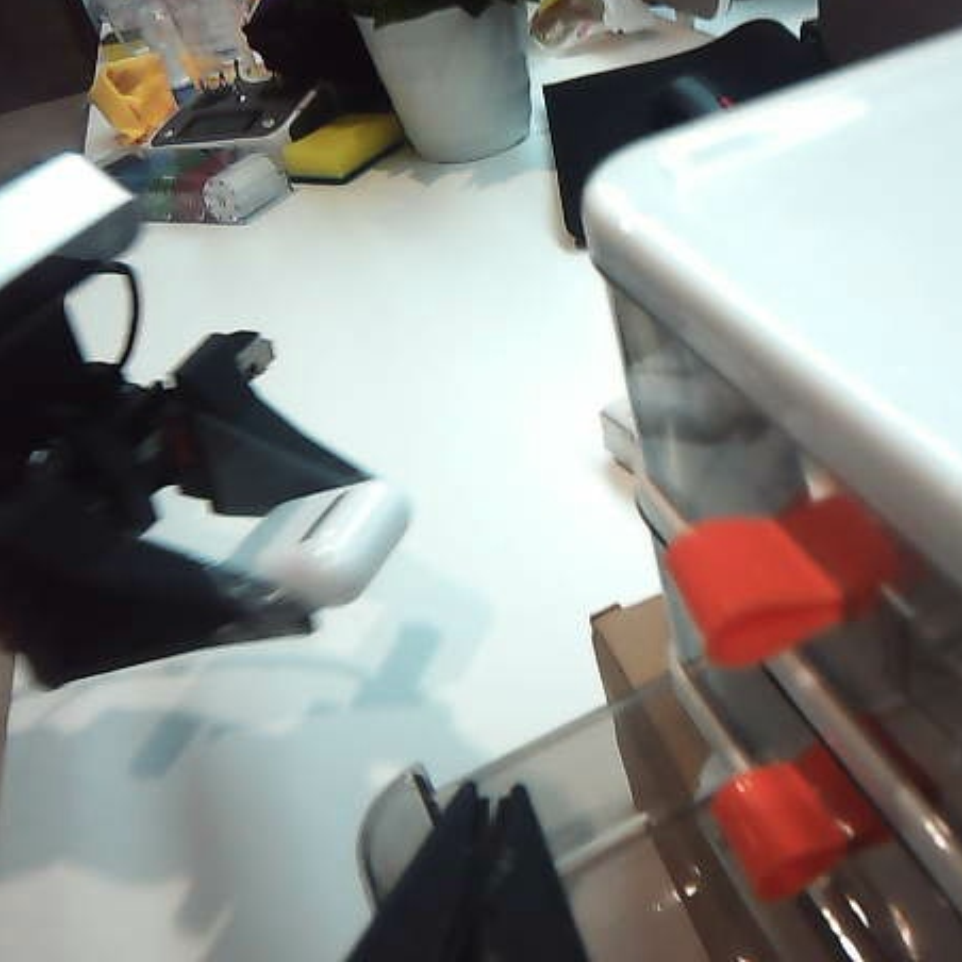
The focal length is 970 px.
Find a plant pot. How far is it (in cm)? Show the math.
Pixel: (454, 69)
Endpoints: (441, 12), (459, 159)
Size in pixels = sqrt((459 - 441)**2 + (159 - 12)**2) = 148 px
Actual size ~ 13.5 cm
Depth = focal length * actual size / size in pixels = 970 * 13.5 / 148 = 88.5 cm
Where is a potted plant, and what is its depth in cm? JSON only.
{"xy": [439, 13], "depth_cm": 83.0}
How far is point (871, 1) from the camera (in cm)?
81.1
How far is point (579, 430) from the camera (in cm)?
53.8
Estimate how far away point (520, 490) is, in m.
0.50
